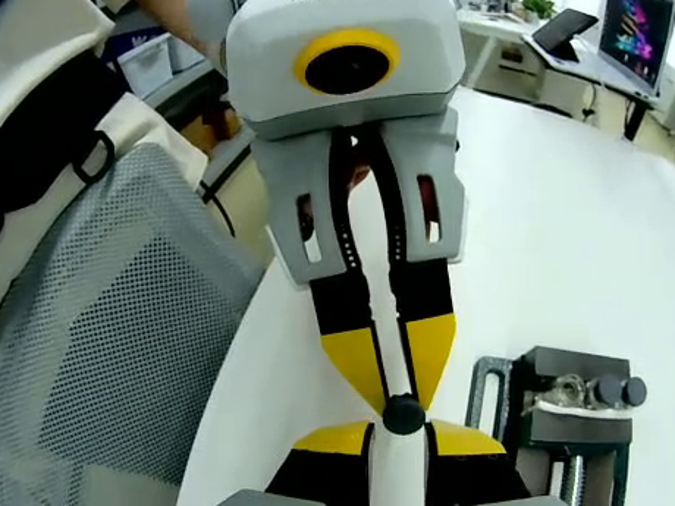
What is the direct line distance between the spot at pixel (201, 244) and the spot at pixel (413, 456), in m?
0.222
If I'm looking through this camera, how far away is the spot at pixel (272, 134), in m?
0.113
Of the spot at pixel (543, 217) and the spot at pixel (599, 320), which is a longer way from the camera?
spot at pixel (543, 217)
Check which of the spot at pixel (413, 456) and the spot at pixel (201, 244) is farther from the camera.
spot at pixel (201, 244)
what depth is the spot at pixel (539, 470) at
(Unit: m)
0.119
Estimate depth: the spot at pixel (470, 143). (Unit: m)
0.376
